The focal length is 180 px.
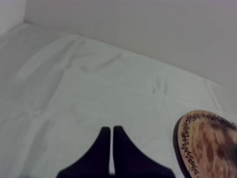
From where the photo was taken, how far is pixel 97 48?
619mm

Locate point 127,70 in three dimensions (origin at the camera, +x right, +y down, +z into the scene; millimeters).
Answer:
(29, -56, 566)

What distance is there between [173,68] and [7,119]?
597 mm

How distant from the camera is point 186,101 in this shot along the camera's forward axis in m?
0.536

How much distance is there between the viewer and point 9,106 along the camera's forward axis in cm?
32.1

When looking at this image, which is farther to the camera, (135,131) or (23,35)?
(23,35)

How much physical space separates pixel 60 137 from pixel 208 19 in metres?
0.638

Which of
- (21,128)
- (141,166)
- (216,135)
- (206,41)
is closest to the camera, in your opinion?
(141,166)

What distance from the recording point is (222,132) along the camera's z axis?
0.464 meters

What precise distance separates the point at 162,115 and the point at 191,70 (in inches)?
14.19

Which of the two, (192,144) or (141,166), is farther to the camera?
(192,144)

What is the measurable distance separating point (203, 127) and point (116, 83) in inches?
10.65

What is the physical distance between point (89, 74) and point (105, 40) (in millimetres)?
234

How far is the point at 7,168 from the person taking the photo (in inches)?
8.96

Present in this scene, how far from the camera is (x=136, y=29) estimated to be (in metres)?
0.645

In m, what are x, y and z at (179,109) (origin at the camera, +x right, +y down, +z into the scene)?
(0.172, 0.057, 0.494)

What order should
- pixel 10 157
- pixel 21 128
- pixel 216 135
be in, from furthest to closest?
1. pixel 216 135
2. pixel 21 128
3. pixel 10 157

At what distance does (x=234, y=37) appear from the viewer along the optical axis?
62.4 cm

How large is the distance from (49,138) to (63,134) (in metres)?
0.029

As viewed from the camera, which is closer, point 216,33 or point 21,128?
point 21,128

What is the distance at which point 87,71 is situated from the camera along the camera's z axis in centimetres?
49.6

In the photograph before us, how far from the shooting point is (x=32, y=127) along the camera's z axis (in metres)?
0.306

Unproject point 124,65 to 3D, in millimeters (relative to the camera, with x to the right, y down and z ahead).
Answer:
(18, -75, 585)
